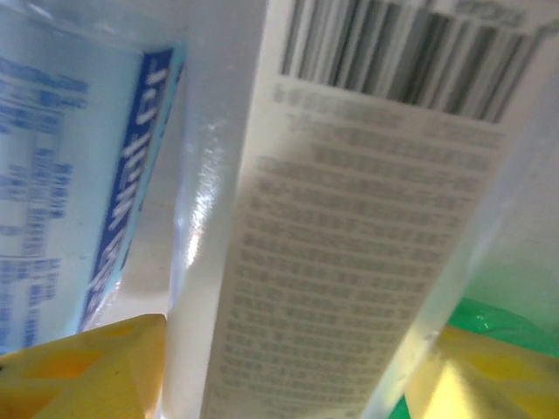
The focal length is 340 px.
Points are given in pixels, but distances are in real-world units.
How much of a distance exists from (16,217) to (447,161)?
6.7cm

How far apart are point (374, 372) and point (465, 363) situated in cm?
1.8

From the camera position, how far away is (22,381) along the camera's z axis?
60 millimetres

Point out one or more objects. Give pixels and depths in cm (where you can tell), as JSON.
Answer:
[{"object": "white-labelled clear bottle", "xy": [349, 218]}, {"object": "label", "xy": [349, 244], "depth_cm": 5.6}]

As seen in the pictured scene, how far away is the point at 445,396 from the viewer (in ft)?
0.227

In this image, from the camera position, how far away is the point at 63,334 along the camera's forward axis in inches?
2.95

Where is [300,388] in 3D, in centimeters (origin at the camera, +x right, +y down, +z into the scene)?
(0.4, 3.4, 6.6)

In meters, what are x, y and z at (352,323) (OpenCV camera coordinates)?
(0.014, 0.021, 0.062)

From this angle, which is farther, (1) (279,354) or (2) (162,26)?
(2) (162,26)

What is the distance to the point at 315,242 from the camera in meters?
0.056

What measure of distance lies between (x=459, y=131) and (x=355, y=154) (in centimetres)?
1.6

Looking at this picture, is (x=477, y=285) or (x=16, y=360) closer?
(x=16, y=360)

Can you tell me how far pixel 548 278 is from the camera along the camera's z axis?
4.75 inches

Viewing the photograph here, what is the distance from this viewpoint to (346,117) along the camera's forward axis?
0.050 meters

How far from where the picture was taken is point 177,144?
103 mm

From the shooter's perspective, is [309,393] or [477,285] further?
[477,285]

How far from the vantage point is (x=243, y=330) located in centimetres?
6.1

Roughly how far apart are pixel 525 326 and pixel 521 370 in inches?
3.01
